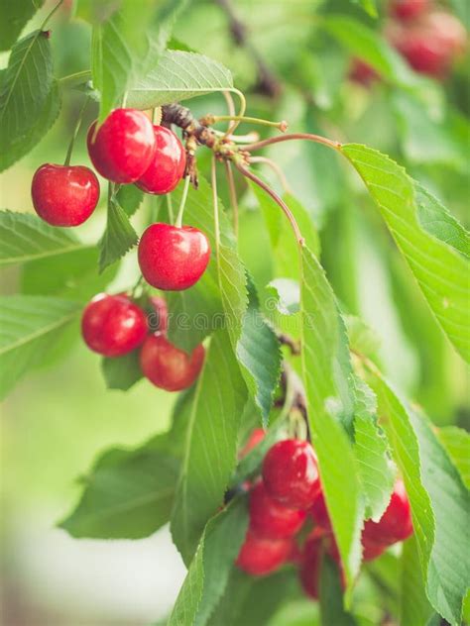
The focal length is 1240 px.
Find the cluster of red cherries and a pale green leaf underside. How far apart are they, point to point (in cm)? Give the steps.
Cluster of red cherries: pixel (157, 244), depth ≈ 41.0 cm
Pale green leaf underside: pixel (179, 80), depth ≈ 39.8 cm
Offset in the image plane ≈ 5.2 cm
Depth offset = 41.0 - 39.8 = 1.2 cm
Straight-line distance = √(offset in the image plane² + depth offset²) = √(5.2² + 1.2²) = 5.3 cm
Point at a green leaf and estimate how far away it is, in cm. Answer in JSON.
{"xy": [325, 411], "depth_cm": 36.5}
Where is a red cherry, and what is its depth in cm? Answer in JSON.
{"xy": [122, 145], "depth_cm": 37.6}
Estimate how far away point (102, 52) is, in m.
0.355
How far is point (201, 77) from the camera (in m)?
0.407
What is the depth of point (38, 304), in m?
0.501
